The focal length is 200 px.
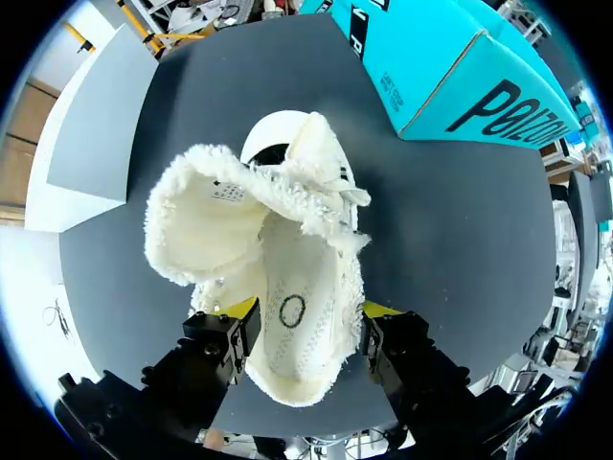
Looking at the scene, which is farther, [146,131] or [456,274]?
[146,131]

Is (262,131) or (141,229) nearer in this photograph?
(262,131)

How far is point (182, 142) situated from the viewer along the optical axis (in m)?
0.198

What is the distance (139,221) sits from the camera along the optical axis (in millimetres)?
195

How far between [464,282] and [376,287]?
116mm

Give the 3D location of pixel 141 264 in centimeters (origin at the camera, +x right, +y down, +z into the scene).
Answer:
(-21.2, 4.8, 19.3)

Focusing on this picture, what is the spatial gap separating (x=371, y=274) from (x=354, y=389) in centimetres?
14.4

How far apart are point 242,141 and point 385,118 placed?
0.159m

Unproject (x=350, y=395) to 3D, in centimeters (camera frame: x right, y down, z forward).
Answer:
(5.2, 19.9, 17.4)

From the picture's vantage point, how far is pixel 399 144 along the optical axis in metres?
0.189

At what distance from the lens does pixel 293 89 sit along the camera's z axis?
7.73 inches

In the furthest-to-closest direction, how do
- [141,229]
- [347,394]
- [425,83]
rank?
[141,229] → [347,394] → [425,83]

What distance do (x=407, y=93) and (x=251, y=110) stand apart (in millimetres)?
165

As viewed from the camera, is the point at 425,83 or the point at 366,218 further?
the point at 366,218

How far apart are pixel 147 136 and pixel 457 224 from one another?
42.0 cm

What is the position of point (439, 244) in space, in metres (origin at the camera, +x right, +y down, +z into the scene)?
(0.141, 0.019, 0.181)

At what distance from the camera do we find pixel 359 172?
0.618 feet

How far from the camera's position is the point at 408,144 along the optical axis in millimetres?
189

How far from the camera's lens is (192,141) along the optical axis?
0.647 feet

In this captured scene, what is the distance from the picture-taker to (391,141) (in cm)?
18.9

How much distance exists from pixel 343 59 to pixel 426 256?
0.264 metres

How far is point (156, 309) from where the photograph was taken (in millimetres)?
189

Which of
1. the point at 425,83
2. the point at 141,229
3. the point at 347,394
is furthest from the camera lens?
the point at 141,229
